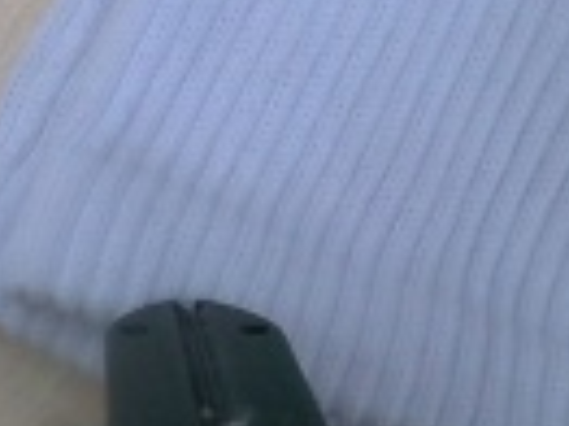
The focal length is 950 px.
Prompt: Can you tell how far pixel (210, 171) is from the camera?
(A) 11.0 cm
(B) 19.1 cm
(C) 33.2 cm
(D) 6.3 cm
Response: A

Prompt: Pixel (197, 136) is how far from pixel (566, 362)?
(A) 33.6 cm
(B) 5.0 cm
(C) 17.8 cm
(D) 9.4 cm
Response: B

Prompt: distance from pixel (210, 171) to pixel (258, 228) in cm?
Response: 0.8 cm

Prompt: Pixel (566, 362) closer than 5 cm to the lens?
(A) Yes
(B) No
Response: B

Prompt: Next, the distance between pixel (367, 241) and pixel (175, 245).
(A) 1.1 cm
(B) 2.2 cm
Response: B

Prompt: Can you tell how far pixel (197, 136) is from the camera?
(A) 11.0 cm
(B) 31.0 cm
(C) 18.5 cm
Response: A

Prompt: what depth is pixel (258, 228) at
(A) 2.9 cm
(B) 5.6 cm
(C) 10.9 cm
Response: C

